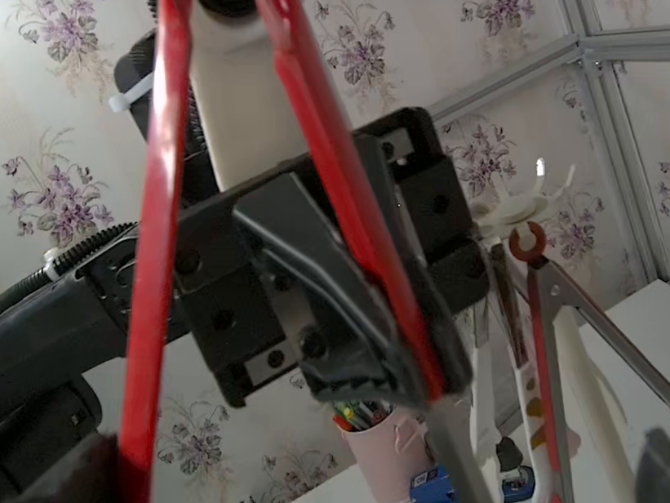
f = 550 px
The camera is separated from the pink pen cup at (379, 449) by 73.2 centimeters.
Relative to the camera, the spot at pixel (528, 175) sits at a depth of 83.9 centimeters.
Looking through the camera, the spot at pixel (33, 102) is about 70.1 centimeters away.
